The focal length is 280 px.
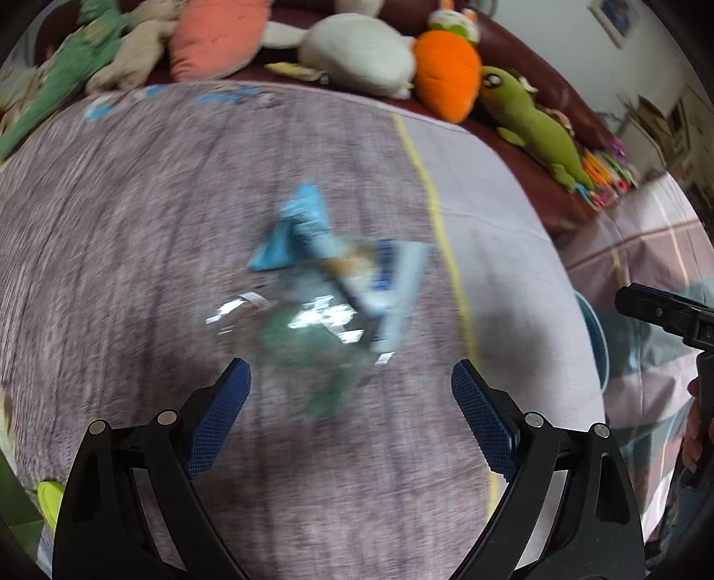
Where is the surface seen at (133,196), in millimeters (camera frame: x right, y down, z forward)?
(-195, -85, 180)

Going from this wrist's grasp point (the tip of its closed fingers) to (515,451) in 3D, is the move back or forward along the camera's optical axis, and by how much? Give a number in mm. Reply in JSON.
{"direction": "back", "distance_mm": 71}

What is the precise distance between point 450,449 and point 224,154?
33.0 centimetres

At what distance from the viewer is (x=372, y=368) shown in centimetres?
17.9

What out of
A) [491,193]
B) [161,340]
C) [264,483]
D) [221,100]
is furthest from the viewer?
[491,193]

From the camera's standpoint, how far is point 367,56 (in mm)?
380

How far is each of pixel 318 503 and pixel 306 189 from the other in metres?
0.204

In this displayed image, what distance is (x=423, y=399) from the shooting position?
0.585 ft

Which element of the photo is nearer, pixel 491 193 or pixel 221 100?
pixel 221 100

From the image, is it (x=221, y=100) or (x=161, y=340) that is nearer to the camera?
(x=161, y=340)

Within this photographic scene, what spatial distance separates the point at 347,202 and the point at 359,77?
0.358m

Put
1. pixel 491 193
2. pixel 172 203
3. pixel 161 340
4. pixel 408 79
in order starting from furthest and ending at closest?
1. pixel 408 79
2. pixel 491 193
3. pixel 172 203
4. pixel 161 340

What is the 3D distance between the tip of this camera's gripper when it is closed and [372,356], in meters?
0.037

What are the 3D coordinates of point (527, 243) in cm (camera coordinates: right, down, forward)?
(24.8, -6.5, 31.9)

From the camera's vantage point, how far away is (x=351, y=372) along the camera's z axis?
6.39 inches

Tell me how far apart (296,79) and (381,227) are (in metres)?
0.474

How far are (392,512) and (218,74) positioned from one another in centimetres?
77.5

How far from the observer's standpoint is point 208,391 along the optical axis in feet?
0.269

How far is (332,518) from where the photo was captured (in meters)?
0.122

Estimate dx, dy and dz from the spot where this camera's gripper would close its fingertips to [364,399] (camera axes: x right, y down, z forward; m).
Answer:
(0.010, 0.036, 0.037)

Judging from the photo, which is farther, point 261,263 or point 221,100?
point 221,100

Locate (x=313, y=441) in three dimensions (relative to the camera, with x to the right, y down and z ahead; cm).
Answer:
(-2.1, 9.0, 14.5)

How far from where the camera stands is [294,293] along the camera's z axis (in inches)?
5.97

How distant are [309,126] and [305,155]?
0.067 meters

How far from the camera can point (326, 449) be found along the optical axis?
145 millimetres

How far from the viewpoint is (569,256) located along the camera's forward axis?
0.488 metres

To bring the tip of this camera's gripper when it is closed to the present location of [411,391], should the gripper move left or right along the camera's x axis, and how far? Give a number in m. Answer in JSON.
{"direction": "right", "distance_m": 0.044}
